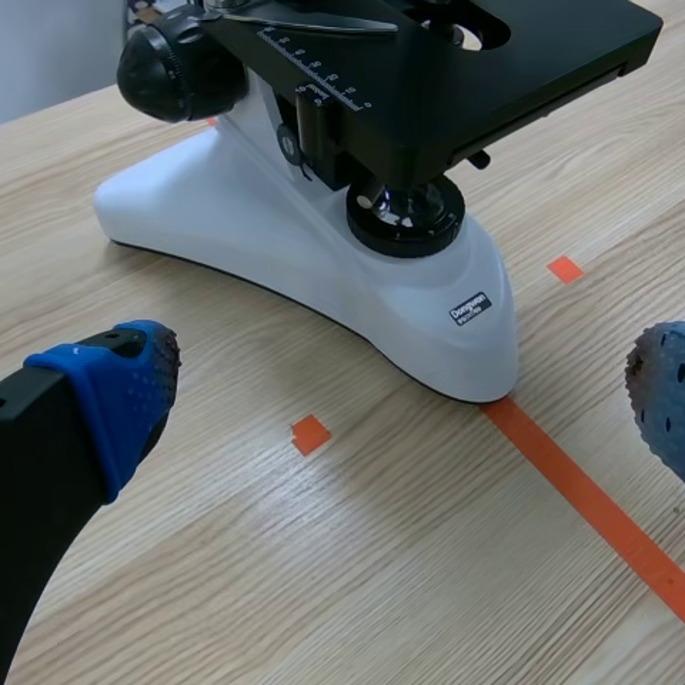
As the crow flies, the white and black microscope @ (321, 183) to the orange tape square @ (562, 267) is 18.5 cm.
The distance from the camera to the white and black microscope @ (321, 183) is 31.7 cm.
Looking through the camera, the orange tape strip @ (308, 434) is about 32.1 cm away.
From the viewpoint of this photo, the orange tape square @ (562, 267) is 39.4 cm away.
